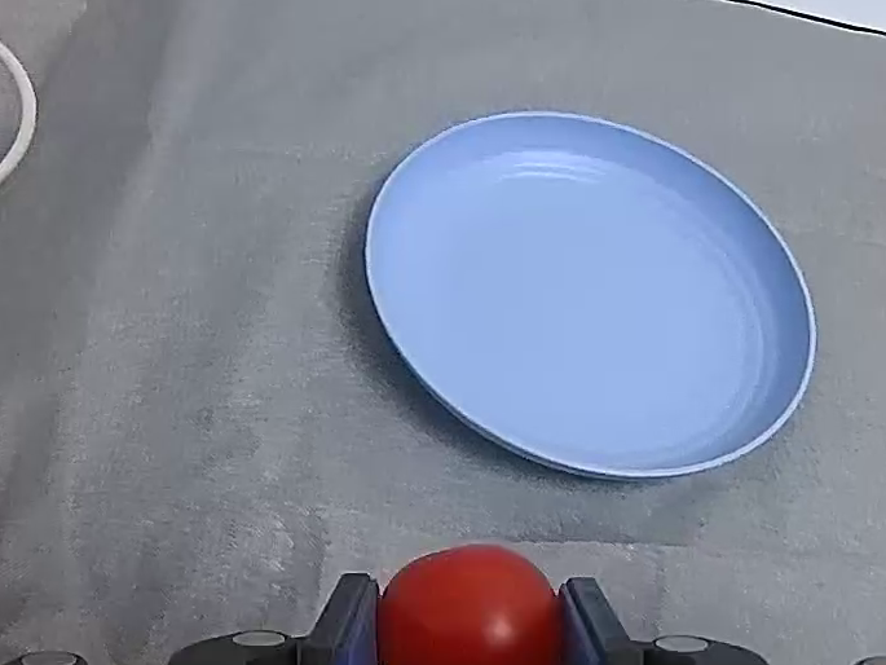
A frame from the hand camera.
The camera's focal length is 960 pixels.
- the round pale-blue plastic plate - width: 7.8 inches
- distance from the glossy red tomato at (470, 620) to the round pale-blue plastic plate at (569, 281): 11.9 inches
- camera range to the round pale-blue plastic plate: 16.6 inches
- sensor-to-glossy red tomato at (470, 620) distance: 5.1 inches
